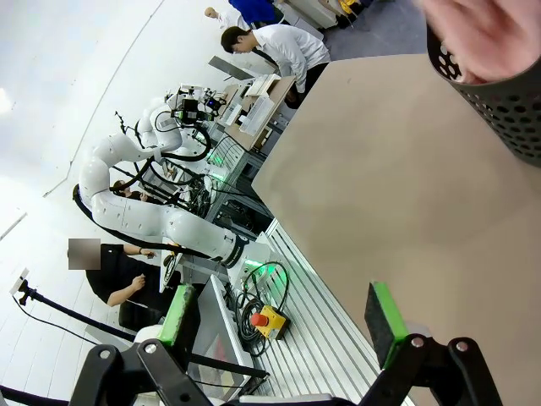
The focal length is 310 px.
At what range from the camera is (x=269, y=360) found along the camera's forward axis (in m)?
0.869

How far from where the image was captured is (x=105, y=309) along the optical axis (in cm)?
260.8

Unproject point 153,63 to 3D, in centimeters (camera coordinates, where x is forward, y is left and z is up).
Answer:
(312.3, 138.8, 170.6)

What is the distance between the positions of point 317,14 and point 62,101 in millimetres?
3347

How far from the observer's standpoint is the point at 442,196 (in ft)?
1.516

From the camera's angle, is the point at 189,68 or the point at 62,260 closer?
the point at 62,260

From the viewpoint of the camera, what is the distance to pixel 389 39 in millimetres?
2545

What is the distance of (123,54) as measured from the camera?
296.1 cm

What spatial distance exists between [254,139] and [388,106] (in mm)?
1521

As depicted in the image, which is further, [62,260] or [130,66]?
[130,66]

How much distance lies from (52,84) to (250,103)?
2619 mm

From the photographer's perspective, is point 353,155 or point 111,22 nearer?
point 353,155

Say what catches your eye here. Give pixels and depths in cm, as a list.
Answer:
- basket (500, 94): 21.8 cm

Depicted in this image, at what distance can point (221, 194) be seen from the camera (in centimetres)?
235.0

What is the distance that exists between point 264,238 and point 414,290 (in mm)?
838

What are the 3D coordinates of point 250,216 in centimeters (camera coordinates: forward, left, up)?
(301.7, 20.9, -8.3)

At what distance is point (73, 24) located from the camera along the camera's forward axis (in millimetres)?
2586

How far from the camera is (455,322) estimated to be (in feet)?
1.144
